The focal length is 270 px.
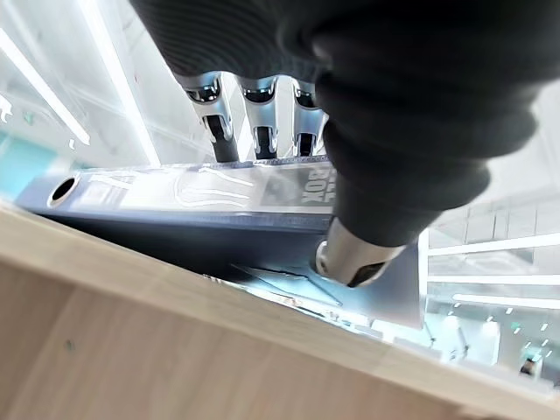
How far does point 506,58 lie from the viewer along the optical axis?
0.043m

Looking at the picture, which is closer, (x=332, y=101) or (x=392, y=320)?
(x=332, y=101)

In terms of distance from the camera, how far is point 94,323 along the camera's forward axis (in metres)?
0.140

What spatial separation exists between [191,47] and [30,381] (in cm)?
17.5

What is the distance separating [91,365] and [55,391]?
2.2 cm

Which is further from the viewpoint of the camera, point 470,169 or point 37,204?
point 37,204

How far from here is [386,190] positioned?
68mm

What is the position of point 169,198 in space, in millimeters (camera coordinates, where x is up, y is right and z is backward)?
(15, -63, -147)

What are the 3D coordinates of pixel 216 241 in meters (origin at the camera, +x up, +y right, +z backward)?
(-0.008, -0.034, -0.136)

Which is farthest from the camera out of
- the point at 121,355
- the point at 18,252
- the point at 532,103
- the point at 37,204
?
the point at 37,204

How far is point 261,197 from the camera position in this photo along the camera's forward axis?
127mm

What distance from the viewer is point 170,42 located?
3.31 inches

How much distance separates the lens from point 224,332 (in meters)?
0.152

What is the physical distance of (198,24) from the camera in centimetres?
7.4

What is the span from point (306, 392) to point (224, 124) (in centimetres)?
16.2

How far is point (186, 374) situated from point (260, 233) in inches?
3.60

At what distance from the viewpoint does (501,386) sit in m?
0.193

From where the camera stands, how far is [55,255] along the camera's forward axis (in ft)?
0.370

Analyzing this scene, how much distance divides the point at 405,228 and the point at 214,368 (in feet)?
0.421

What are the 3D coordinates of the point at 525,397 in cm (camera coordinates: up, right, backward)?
(-12.3, 17.1, -19.2)

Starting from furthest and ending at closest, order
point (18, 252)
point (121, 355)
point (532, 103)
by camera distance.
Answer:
point (121, 355) > point (18, 252) > point (532, 103)

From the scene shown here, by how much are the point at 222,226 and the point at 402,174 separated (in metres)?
0.083
